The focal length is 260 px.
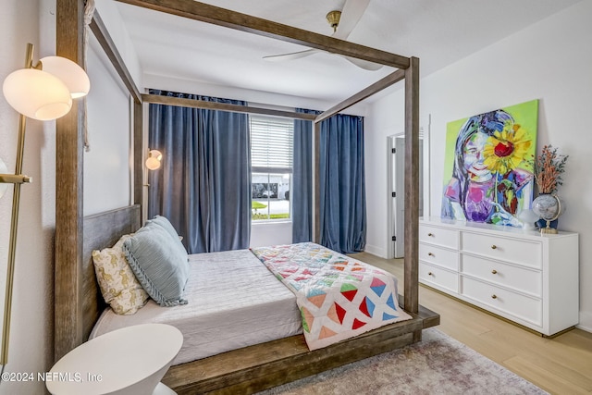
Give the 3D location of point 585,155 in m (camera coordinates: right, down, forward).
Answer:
(2.42, -0.35, 2.21)

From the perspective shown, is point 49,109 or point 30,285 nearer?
point 49,109

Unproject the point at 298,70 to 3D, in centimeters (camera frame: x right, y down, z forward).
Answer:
(3, -162, 337)

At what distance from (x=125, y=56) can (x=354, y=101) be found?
2.18m

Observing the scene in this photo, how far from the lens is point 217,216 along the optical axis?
3834 mm

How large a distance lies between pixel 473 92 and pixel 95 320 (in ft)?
13.2

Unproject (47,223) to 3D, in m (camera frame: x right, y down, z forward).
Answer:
(-1.07, 0.11, 1.14)

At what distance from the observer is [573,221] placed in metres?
2.29

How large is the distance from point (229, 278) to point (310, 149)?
2854mm

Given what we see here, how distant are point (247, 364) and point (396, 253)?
361 cm

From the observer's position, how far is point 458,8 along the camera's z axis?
2.27 meters

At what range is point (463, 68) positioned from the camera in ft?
10.4

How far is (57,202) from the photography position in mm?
1104

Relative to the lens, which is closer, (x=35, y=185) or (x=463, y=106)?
(x=35, y=185)

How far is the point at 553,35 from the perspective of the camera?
7.87 feet

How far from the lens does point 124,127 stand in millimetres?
2408

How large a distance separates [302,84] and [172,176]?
225cm

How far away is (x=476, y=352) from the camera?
189 cm

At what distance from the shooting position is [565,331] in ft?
7.15

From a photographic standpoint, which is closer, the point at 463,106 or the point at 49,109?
the point at 49,109

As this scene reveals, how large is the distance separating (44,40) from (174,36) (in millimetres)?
1753

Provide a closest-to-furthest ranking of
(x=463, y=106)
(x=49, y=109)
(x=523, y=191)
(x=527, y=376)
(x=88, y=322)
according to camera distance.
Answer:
1. (x=49, y=109)
2. (x=88, y=322)
3. (x=527, y=376)
4. (x=523, y=191)
5. (x=463, y=106)

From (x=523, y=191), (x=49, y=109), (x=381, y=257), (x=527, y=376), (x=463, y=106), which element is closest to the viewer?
(x=49, y=109)
